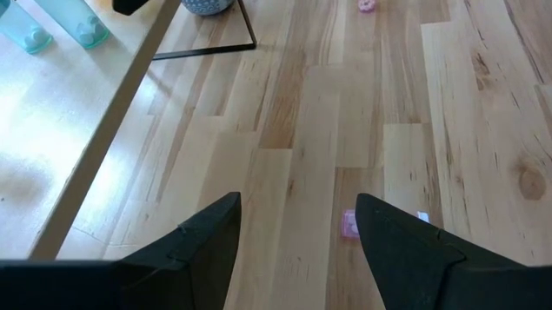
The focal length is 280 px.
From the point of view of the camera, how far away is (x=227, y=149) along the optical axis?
31.2cm

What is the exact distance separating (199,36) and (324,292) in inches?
15.54

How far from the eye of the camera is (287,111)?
317 mm

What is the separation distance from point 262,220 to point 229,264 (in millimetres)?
175

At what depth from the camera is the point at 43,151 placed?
0.156 m

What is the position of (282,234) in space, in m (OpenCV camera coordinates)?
(0.005, 0.070, 0.250)

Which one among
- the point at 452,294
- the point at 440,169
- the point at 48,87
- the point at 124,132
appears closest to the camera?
the point at 452,294

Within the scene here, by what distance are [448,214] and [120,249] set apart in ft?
1.001

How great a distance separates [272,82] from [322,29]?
0.343ft

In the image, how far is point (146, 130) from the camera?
35.9cm

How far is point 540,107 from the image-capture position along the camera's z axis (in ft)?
0.811

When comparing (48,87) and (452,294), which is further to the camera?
(48,87)

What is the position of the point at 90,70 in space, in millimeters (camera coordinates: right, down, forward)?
(-122, -55, 185)

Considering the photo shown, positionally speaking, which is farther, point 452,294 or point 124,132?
point 124,132

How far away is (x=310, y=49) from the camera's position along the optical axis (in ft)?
1.176

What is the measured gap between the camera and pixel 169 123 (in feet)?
1.165

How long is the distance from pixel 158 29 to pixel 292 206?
179 millimetres

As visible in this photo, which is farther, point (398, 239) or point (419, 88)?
point (419, 88)

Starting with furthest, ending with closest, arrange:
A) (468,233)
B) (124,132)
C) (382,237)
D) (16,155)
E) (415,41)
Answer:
(124,132) > (415,41) > (468,233) > (16,155) > (382,237)

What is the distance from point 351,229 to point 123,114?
0.189m

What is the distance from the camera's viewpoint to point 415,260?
0.070 m

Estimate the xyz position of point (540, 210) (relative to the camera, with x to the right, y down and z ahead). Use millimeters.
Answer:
(200, 42, 209)

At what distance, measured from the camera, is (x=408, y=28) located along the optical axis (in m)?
0.334
